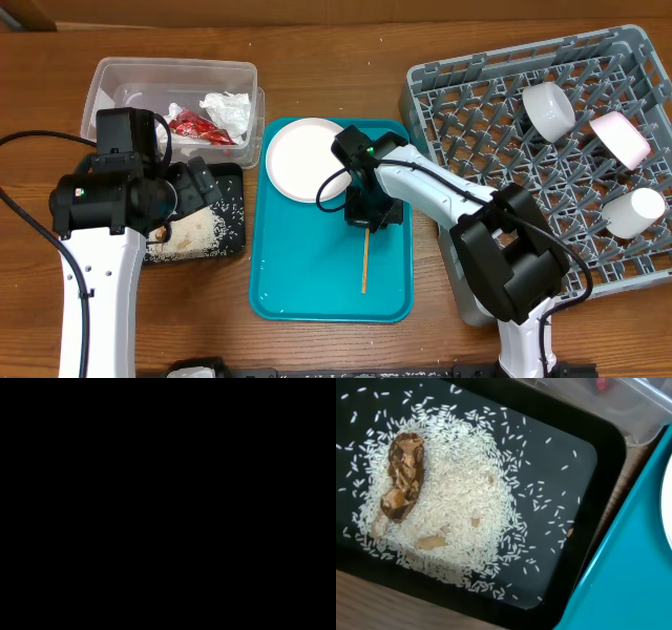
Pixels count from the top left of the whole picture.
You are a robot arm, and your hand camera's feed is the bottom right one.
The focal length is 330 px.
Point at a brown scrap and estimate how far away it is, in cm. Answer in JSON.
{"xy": [404, 475], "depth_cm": 26.4}
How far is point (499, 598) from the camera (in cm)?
30.6
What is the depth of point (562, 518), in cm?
30.3
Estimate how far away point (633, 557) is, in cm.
31.3
